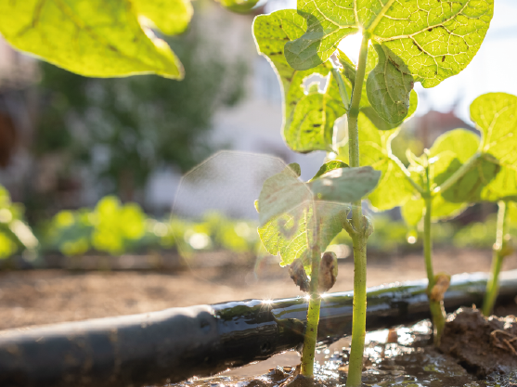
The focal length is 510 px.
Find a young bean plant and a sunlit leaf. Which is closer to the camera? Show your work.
Young bean plant: pixel (478, 174), depth ≈ 23.2 cm
Sunlit leaf: pixel (299, 100), depth ≈ 19.7 cm
Compare the depths: 19.7 < 23.2
Closer: sunlit leaf
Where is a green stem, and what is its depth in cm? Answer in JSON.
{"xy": [357, 232], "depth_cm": 17.1}
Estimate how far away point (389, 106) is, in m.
0.178
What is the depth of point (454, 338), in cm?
23.5
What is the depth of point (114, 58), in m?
0.158
